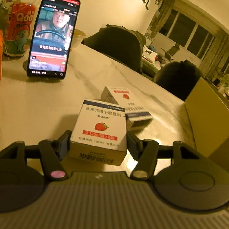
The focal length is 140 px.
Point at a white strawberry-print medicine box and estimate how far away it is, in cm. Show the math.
Position in the image: (101, 127)
Opposite edges: (74, 126), (125, 137)
Apparent size = √((125 - 74)² + (137 - 126)²) = 52 px
True size ≈ 5.0 cm
Depth = focal length × true size / apparent size = 140 × 5.0 / 52 = 13.5 cm
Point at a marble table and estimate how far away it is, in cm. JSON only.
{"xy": [4, 112], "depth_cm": 14.7}
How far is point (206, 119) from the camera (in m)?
0.252
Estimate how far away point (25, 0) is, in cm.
18.8
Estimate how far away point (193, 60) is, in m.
3.636
